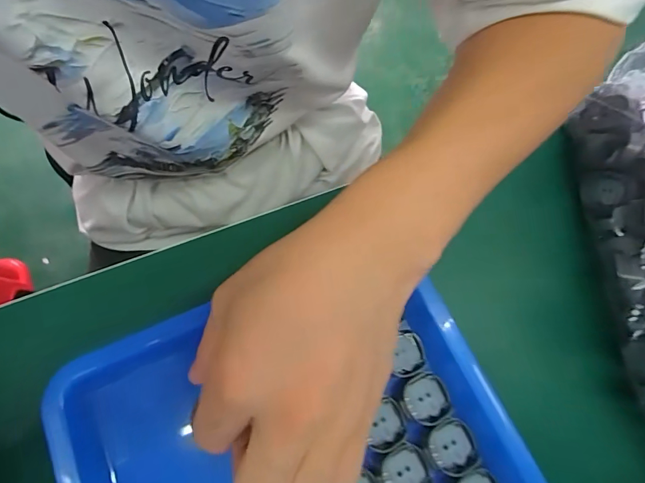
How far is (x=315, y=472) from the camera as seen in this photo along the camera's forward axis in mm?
165

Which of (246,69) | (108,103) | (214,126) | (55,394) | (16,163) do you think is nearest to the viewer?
(55,394)

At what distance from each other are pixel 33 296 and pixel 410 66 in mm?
1159

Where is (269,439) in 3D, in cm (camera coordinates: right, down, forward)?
(-2.1, 7.3, 15.1)

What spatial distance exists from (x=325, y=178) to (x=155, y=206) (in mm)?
170

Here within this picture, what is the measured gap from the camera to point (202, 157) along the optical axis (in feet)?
0.972

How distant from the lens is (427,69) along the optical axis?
116.7 cm

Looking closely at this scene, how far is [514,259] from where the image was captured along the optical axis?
0.350 m

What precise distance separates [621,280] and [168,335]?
273 mm

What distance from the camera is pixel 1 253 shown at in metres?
0.820

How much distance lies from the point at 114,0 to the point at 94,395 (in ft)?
0.681

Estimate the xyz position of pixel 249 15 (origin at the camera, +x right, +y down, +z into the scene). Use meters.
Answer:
(-0.040, -0.119, 0.199)

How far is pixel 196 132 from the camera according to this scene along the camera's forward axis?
0.278m

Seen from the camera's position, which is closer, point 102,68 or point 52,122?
point 102,68

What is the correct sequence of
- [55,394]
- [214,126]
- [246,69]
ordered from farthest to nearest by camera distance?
[214,126] > [246,69] > [55,394]

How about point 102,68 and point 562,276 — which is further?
point 562,276

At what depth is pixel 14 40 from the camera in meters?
0.167

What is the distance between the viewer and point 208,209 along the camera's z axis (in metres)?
0.371

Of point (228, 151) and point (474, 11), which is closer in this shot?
point (474, 11)

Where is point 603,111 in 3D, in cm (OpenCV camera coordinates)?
(19.2, -9.2, 30.2)

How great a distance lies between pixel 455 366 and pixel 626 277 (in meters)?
0.119

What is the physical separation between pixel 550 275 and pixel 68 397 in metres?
0.326

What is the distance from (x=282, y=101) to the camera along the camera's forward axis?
0.314m
